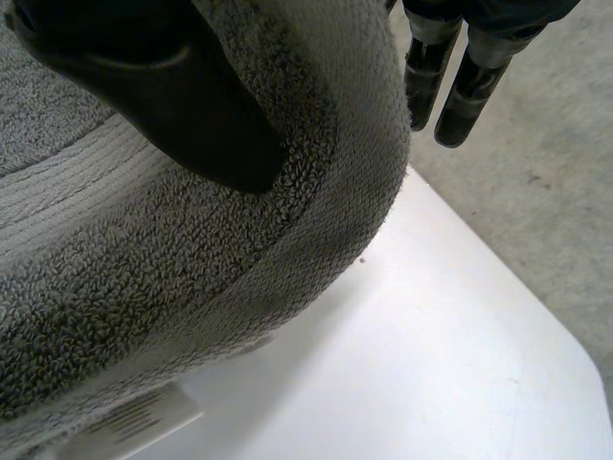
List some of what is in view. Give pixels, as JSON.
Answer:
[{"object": "white label", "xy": [145, 417]}]

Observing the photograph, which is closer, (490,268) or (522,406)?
(522,406)

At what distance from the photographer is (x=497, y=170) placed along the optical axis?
52.1cm

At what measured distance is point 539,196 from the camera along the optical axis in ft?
1.647

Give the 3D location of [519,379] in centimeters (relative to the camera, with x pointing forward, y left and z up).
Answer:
(36.2, -21.0, -14.7)

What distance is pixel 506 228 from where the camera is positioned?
53.3cm

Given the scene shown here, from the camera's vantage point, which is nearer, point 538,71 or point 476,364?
point 476,364

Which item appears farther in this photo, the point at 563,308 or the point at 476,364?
the point at 563,308

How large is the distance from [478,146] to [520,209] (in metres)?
0.105

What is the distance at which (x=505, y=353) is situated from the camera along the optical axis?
1.240 ft

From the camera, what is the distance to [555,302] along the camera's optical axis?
521 millimetres

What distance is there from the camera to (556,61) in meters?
0.458

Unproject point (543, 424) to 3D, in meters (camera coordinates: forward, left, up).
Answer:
(0.335, -0.216, -0.177)

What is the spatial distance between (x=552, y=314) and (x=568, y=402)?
6.66 inches

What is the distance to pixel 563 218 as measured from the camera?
1.617 ft

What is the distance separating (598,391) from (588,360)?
56 millimetres

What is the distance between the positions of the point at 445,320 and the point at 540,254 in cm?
25.5

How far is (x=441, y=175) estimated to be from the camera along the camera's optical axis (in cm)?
56.4
